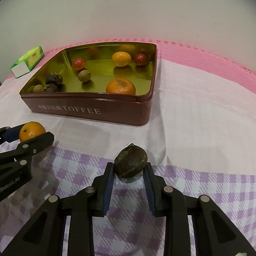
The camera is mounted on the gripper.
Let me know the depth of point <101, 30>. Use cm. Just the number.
34
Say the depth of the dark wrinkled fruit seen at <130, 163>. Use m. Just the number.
0.10
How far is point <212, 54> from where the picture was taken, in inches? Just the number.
12
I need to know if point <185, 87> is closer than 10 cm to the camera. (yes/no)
no
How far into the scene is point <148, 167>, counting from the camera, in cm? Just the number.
11
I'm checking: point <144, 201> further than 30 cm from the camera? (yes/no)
no
